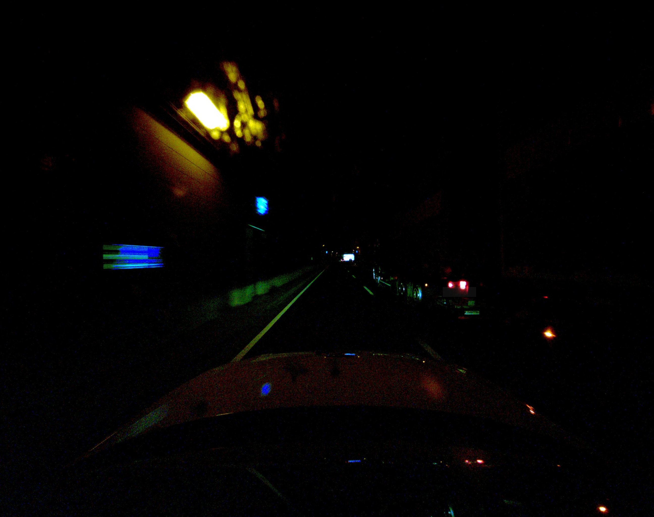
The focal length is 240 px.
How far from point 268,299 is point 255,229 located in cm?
243

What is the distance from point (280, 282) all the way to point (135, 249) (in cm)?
892

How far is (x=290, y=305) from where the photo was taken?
26.5ft

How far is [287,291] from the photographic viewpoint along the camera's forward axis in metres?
10.1

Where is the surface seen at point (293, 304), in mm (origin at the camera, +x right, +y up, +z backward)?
(-1270, -1566, -8219)

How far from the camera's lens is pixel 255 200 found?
853cm

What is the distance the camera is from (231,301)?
641cm

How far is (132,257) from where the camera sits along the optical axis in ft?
10.8

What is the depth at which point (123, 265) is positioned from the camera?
314 centimetres

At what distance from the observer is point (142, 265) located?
3.49m

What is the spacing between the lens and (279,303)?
27.0 feet

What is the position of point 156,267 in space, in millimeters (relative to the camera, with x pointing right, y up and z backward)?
(-2676, -152, -3744)

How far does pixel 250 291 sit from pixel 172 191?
14.1 feet

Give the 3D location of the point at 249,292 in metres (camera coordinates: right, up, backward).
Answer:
(-2.62, -1.10, -7.78)

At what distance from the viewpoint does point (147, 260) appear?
141 inches
